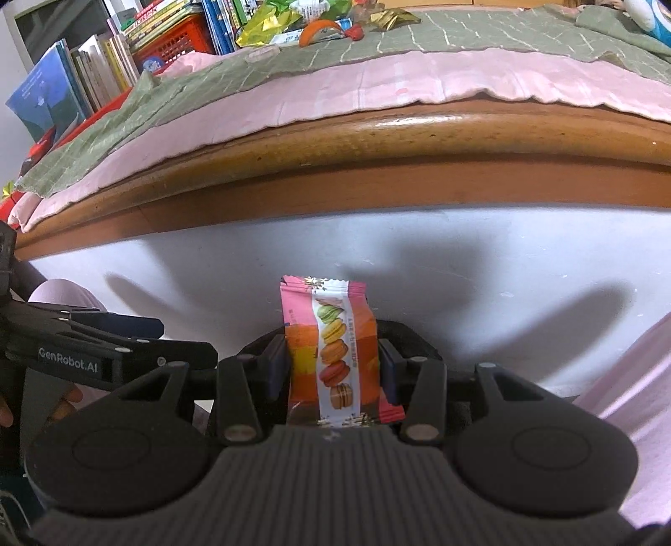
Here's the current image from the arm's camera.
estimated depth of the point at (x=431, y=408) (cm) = 6.4
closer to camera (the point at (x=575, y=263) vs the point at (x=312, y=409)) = point at (x=312, y=409)
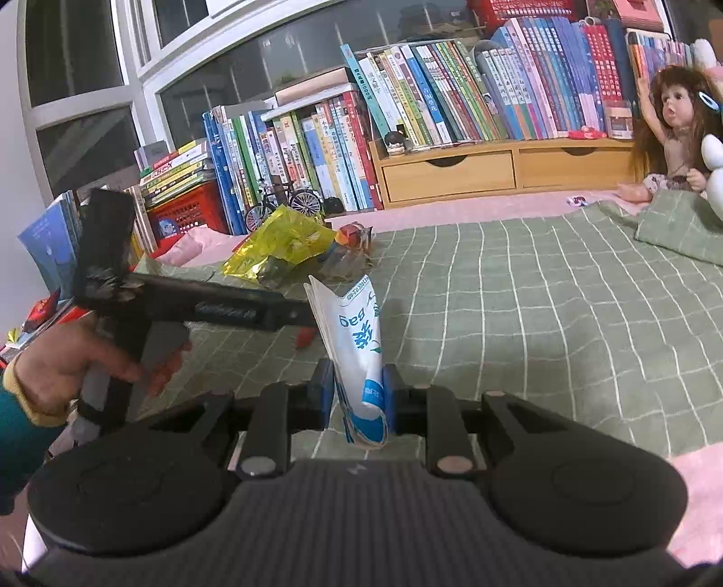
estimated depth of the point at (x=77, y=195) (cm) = 65.0
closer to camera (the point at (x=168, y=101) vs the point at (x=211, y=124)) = point at (x=211, y=124)
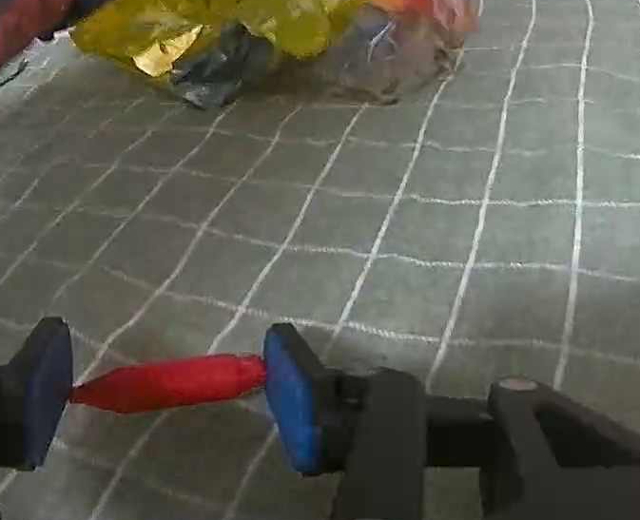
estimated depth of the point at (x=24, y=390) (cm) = 9.3
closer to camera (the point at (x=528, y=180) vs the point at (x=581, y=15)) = point at (x=528, y=180)
